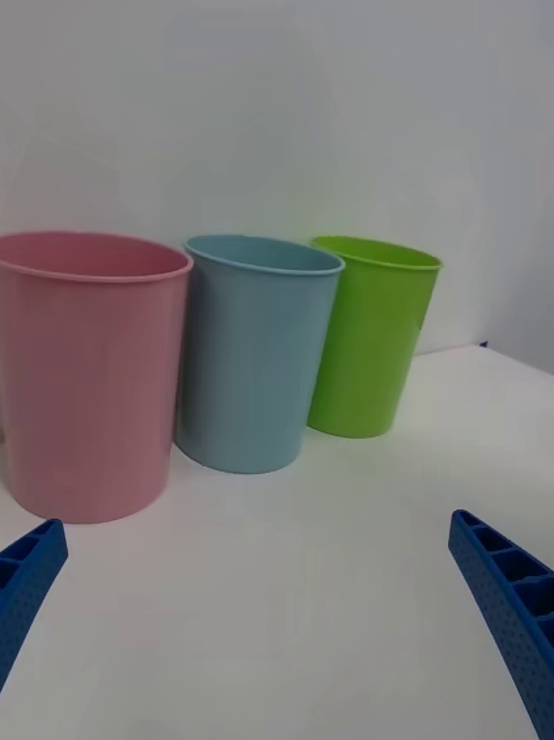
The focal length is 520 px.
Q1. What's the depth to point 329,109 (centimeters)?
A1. 60.3

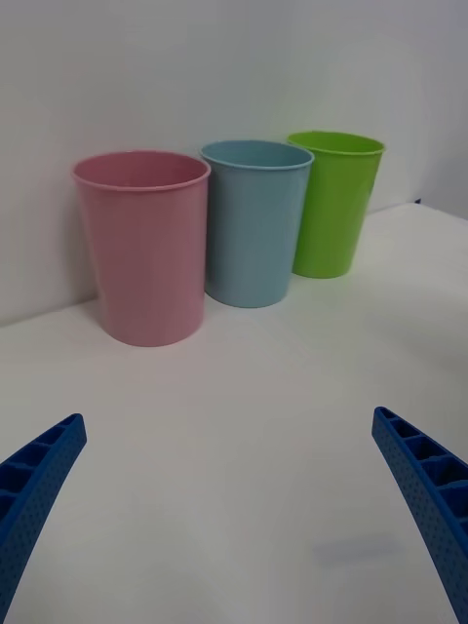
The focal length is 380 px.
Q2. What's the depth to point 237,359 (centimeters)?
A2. 52.3

